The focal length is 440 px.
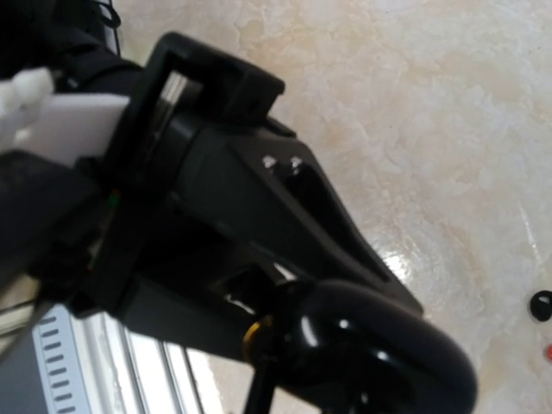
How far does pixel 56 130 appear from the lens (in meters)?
0.103

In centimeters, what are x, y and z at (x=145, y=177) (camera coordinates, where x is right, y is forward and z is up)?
(-3.6, 12.1, 0.8)

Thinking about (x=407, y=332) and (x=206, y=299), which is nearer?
(x=407, y=332)

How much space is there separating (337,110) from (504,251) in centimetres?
18.3

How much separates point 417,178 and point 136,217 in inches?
10.98

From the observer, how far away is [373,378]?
86 millimetres

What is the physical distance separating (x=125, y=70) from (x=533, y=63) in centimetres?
38.4

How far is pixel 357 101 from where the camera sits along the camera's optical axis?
14.86 inches

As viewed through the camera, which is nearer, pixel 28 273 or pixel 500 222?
pixel 28 273

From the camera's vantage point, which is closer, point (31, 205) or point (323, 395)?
point (31, 205)

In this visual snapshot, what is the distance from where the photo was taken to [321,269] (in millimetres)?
114

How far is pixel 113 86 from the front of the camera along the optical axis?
14.7 cm

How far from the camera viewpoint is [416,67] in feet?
1.254

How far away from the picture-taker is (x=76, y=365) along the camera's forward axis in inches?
13.07

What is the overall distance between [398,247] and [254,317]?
9.12 inches

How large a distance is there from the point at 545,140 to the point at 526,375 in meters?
0.201

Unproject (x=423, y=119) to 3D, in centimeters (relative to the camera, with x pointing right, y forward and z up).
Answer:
(13.1, 36.6, 7.6)

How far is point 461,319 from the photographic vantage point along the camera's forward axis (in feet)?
1.034

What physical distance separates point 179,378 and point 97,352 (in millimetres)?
73

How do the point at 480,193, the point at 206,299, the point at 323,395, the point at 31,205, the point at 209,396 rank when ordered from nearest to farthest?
the point at 31,205
the point at 323,395
the point at 206,299
the point at 209,396
the point at 480,193

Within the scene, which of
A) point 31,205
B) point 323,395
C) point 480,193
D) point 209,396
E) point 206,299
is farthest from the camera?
point 480,193

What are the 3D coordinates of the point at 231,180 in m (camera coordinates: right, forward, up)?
(-0.010, 0.111, 0.007)

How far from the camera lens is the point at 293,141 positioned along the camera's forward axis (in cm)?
15.5
